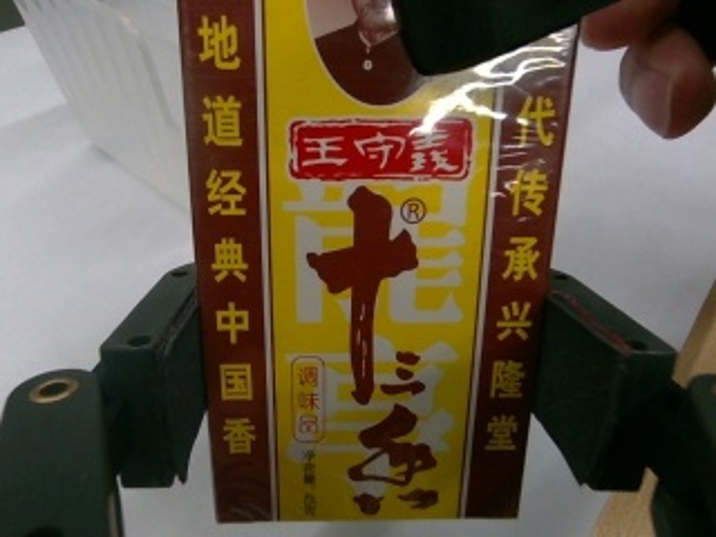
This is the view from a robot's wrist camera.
The range from the camera to the surface at (220,399) is 7.7 centimeters.
From the surface at (309,54) to the surface at (195,30) it is 1.6 centimeters.
The surface at (195,30) and the surface at (50,193) differ in depth, and the closer of them is the surface at (195,30).
